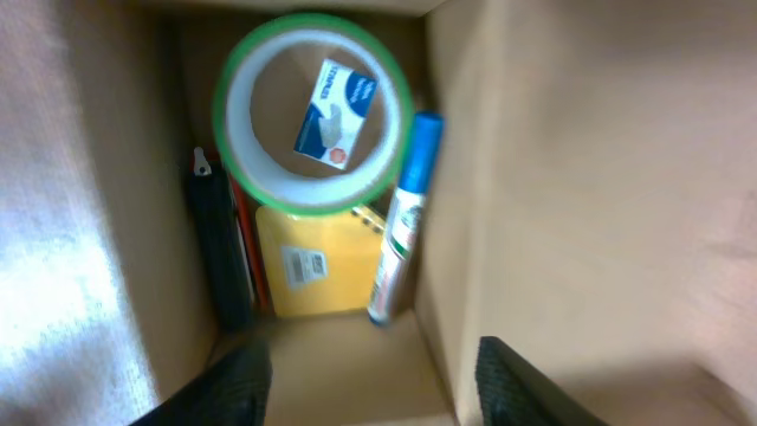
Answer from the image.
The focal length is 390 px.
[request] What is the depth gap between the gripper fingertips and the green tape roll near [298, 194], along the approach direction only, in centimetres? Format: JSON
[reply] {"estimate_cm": 11.0}
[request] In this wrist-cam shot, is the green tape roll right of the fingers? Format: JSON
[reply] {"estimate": false}
